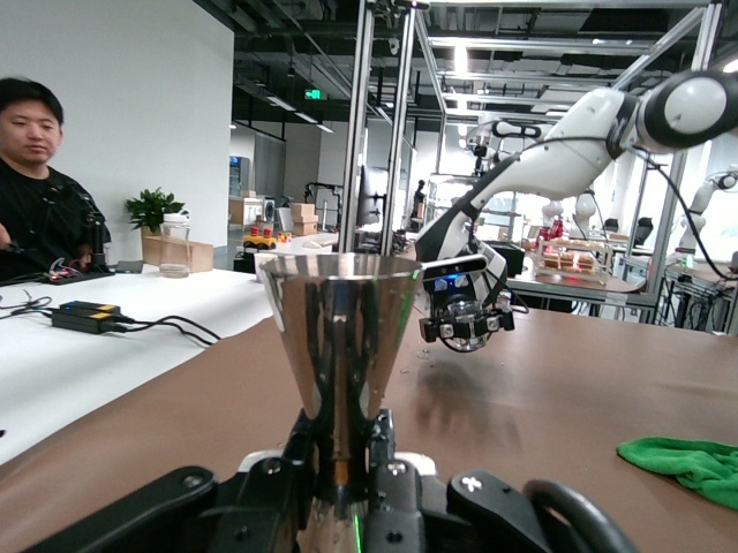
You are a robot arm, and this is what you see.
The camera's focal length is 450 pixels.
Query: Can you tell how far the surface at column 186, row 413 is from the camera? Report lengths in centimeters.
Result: about 56.3 centimeters
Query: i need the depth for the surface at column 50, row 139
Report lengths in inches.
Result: about 47.1 inches
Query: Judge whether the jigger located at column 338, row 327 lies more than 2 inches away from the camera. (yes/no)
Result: yes
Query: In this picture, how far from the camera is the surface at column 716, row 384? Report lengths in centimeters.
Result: about 85.2 centimeters
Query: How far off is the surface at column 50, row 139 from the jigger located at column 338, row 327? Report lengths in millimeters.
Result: about 1445 millimeters
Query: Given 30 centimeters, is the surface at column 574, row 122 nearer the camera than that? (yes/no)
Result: no
